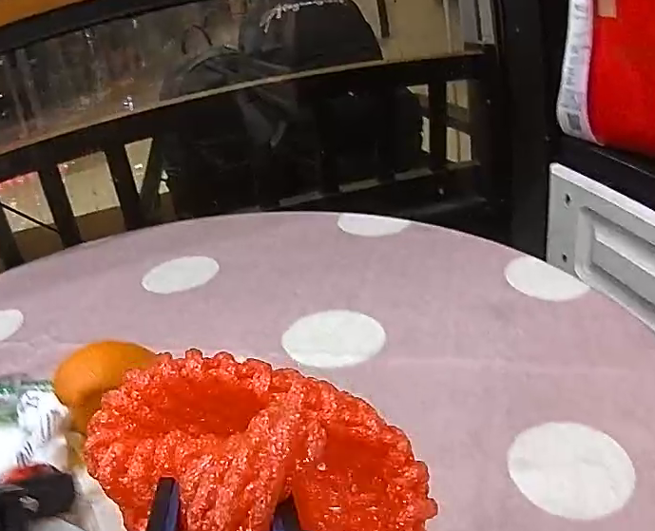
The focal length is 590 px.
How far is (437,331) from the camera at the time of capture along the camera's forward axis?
0.402 metres

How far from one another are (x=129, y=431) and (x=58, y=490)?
12.0 cm

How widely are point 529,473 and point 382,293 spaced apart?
207mm

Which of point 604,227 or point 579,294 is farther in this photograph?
point 604,227

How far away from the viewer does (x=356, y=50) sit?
1563 mm

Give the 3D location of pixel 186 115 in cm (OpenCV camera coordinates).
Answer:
(-27.2, -30.7, 112.7)

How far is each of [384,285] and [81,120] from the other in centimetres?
87.1

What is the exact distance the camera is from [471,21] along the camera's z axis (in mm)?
1268

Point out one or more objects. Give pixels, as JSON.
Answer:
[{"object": "orange foam net", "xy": [262, 432]}]

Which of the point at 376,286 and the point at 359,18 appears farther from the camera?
the point at 359,18

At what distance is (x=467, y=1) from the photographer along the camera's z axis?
1271 mm

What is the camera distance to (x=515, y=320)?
0.404m

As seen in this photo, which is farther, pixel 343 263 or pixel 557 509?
pixel 343 263

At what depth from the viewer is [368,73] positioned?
1.208m

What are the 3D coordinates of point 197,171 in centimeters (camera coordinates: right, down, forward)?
(-26.5, -19.9, 118.7)

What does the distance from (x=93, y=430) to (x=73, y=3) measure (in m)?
0.459

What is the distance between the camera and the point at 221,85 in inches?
49.84

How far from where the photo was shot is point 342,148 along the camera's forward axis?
1289 mm
